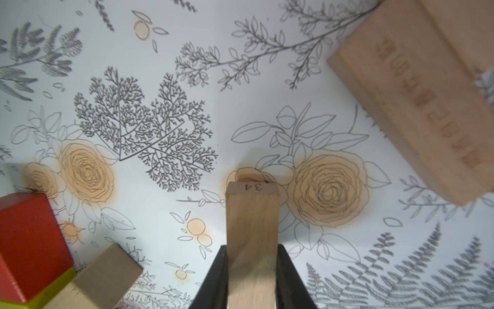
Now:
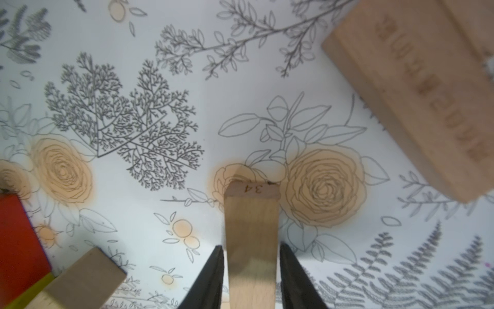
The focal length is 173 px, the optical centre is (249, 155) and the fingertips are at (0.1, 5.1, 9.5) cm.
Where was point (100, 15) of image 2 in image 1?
[126, 34]
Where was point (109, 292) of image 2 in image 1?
[128, 286]
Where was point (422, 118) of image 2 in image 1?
[419, 128]
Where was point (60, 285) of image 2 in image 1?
[86, 278]
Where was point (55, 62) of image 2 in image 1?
[85, 75]
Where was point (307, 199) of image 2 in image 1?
[313, 201]
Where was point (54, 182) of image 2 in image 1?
[79, 183]
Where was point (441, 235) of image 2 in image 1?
[441, 235]
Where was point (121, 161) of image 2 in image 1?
[141, 164]
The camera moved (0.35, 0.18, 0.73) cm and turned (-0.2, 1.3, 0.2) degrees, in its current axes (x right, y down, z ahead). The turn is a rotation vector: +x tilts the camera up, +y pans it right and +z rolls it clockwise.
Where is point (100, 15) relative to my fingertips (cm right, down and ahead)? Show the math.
Same point in image 1: (126, 34)
Lens distortion: small
With the camera's turn undone = (126, 34) rotated by (0.2, -1.3, -0.2) degrees = (119, 32)
Parallax in x = 119 - 100 = 19 px
Pixels from centre = 119 - 249 = -130 px
Depth = (focal length × move right - pixels from centre × move ahead) / parallax = (173 × 0.35 - (-130) × 0.73) / 19 = (60.55 - (-94.9)) / 19 = 155.45 / 19 = 8.2 cm
Right of the camera ≈ -7.1 cm
Down from the camera ≈ -6.2 cm
Offset = (right, down, depth) - fingertips = (-7.1, -6.2, 8.2) - (0.1, 5.1, 9.5) = (-7.2, -11.3, -1.3) cm
Would closing now pinch that exact spot? no
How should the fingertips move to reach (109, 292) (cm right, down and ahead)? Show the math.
Same point in image 1: (128, 286)
Lens distortion: small
With the camera's turn undone = (128, 286) rotated by (0.2, -1.3, -0.2) degrees = (123, 288)
Parallax in x = 123 - 109 = 14 px
Pixels from centre = 123 - 249 = -126 px
Depth = (focal length × move right - pixels from centre × move ahead) / parallax = (173 × 0.35 - (-126) × 0.73) / 14 = (60.55 - (-91.98)) / 14 = 152.53 / 14 = 10.9 cm
Right of the camera ≈ -8.8 cm
Down from the camera ≈ 8.1 cm
Offset = (right, down, depth) - fingertips = (-8.8, 8.1, 10.9) - (0.1, 5.1, 9.5) = (-8.9, 3.0, 1.4) cm
Would closing now pinch that exact spot? no
